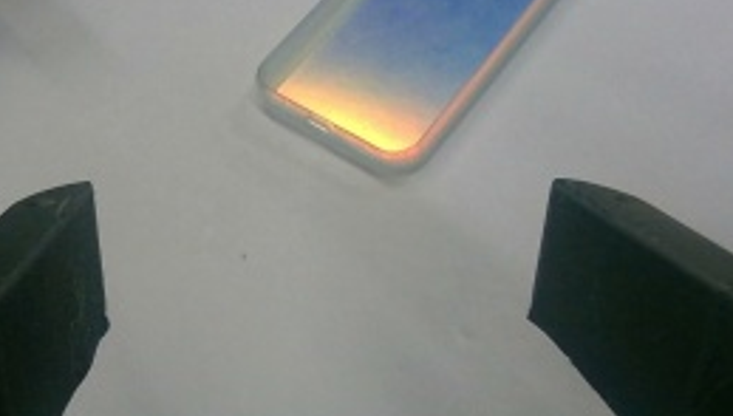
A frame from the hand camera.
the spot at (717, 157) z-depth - 189 mm
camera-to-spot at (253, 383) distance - 180 mm
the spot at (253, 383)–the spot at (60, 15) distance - 215 mm
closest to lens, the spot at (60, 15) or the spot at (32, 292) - the spot at (32, 292)
